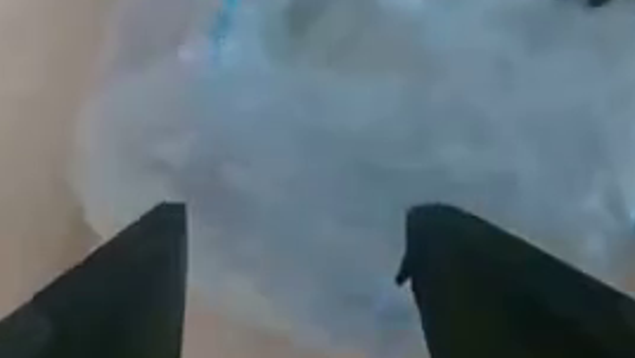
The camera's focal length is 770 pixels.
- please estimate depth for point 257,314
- 226mm
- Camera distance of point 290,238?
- 226mm
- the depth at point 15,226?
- 208mm
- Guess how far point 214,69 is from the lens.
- 220mm
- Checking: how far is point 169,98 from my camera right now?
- 218mm
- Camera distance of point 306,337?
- 230mm
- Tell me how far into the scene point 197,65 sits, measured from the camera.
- 219mm
